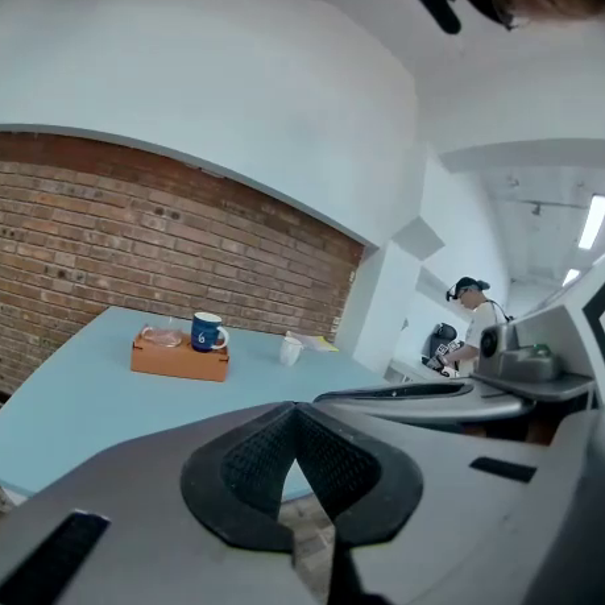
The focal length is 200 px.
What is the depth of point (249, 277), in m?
0.950
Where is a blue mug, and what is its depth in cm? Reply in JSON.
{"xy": [204, 324], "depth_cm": 46.6}
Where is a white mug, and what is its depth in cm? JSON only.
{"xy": [290, 348], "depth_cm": 71.0}
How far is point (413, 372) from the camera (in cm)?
116.0
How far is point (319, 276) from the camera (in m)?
1.123
